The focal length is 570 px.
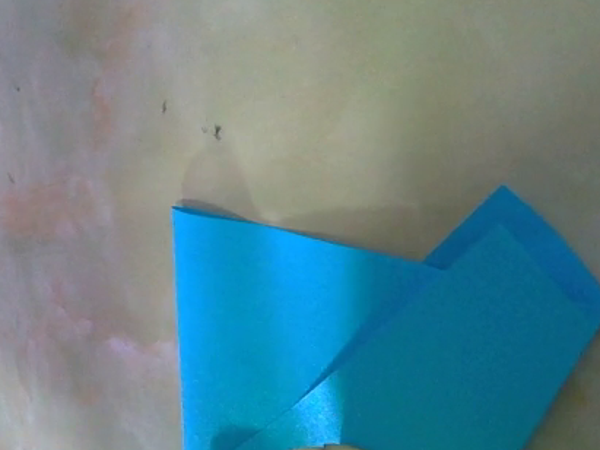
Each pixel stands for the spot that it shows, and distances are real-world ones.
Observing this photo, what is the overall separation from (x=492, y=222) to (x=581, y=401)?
2.3cm

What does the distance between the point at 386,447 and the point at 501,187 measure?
0.04 m

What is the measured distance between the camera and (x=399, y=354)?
0.260 feet

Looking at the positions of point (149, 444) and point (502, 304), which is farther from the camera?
point (149, 444)

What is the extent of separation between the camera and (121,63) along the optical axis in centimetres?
12.1

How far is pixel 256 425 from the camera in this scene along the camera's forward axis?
0.344ft

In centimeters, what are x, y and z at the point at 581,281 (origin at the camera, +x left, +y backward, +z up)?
(-3.0, -6.0, -0.6)

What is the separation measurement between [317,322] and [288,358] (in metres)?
0.01

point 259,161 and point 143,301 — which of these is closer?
point 259,161

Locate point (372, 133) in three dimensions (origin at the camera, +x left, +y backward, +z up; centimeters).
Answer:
(-1.0, -7.8, 1.2)

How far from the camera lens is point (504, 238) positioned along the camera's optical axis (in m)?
0.07

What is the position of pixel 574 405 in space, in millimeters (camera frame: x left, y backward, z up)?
(-32, -63, -21)

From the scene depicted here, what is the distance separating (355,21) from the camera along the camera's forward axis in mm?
77

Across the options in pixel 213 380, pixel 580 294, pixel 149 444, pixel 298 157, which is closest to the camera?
pixel 580 294

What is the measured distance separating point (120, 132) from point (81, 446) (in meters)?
0.11

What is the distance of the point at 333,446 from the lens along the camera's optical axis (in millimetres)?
87

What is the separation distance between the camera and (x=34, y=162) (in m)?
0.16

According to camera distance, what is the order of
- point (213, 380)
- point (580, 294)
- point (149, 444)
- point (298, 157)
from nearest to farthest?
point (580, 294) < point (298, 157) < point (213, 380) < point (149, 444)

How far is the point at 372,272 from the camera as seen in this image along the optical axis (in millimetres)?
81

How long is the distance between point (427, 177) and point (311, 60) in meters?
0.03

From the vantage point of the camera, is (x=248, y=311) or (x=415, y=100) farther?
(x=248, y=311)

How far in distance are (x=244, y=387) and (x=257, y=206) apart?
3.5 centimetres

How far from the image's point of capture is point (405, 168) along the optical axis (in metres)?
0.07
